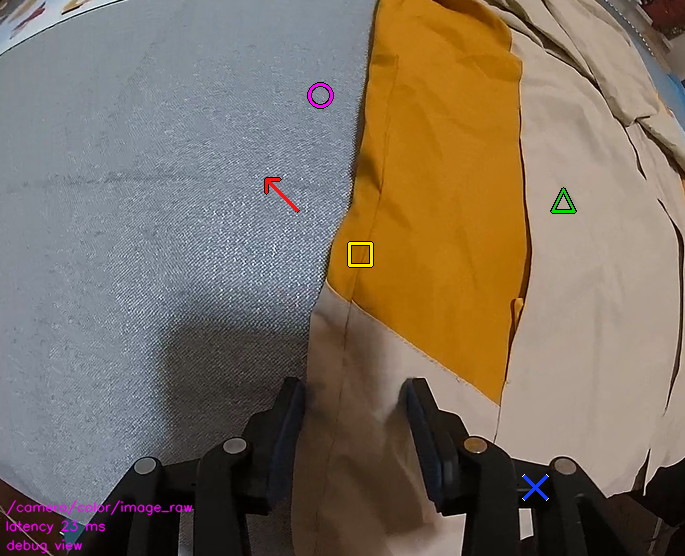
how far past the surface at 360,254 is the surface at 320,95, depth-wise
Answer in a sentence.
It's 0.024 metres deeper.
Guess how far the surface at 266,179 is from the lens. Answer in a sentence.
It's roughly 0.134 metres from the lens.
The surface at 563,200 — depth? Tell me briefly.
0.153 metres.
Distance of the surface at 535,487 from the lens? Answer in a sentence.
I'd say 0.055 metres.
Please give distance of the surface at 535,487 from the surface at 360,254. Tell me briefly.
Roughly 0.100 metres in a straight line.
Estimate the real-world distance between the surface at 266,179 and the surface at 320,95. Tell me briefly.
About 0.058 metres apart.
